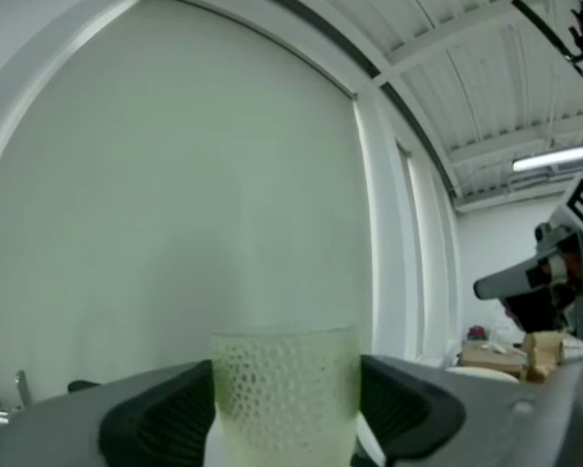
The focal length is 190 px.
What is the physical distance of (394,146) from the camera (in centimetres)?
141.6

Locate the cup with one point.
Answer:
[283,415]

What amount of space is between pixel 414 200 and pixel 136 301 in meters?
2.53

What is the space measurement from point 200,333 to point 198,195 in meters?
0.38

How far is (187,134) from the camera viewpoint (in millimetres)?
542

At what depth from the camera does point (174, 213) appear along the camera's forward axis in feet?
1.52

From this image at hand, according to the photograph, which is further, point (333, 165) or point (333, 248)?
point (333, 165)

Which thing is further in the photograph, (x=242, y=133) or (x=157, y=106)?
(x=242, y=133)

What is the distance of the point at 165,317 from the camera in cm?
37.8

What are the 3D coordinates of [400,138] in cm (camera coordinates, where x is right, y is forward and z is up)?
(123.9, 201.9, 110.5)

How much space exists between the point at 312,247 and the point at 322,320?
0.29 m

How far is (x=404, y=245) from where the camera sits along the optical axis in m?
1.07

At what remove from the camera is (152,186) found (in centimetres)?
44.3

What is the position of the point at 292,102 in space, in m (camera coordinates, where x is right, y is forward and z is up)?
(0.013, 0.939, 0.681)

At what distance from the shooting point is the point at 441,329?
5.218 ft

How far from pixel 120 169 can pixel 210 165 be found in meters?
0.26

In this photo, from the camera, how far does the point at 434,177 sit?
8.557ft

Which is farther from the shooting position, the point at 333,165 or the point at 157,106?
the point at 333,165
